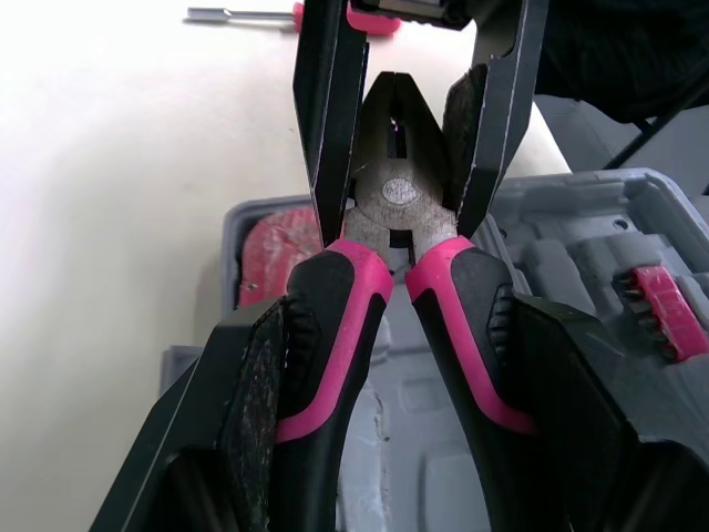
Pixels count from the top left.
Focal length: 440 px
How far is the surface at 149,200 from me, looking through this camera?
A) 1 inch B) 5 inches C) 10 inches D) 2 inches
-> C
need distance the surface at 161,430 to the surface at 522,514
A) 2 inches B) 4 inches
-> A
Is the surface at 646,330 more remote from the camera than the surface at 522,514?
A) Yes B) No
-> A
